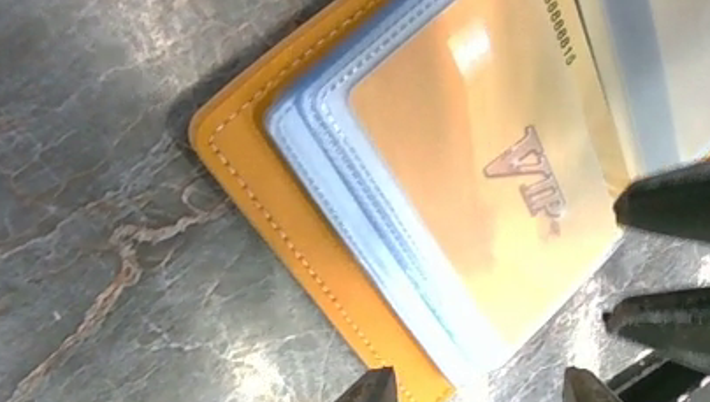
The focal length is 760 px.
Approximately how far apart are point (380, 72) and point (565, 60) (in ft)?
0.155

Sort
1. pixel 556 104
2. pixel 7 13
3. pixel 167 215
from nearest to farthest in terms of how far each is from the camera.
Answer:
pixel 7 13 → pixel 167 215 → pixel 556 104

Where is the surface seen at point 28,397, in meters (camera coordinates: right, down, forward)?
(-0.057, 0.035, 0.144)

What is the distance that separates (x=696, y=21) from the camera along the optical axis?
18.9 centimetres

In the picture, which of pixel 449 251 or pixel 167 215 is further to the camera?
pixel 449 251

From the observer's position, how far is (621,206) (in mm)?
164

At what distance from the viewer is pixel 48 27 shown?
125 mm

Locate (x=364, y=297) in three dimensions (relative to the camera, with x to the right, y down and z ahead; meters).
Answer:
(0.002, 0.021, 0.169)

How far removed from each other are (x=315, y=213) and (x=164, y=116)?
34 millimetres

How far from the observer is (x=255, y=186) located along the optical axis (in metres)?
0.147

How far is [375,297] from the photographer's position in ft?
0.556

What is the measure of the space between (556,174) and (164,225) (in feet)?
0.289

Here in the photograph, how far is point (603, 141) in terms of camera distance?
18.2cm

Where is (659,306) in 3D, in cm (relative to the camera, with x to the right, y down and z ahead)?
(6.0, 2.0, 14.2)

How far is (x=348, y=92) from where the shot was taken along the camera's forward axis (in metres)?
0.141

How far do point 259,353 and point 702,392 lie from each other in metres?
0.208

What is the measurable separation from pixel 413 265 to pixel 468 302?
0.83 inches

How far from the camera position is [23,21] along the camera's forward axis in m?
0.124

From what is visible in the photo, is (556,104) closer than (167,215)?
No

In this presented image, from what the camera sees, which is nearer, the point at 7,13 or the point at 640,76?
the point at 7,13

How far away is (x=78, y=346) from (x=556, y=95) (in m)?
0.109

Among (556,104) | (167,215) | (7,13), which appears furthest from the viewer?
(556,104)

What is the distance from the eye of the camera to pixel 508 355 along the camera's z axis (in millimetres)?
193
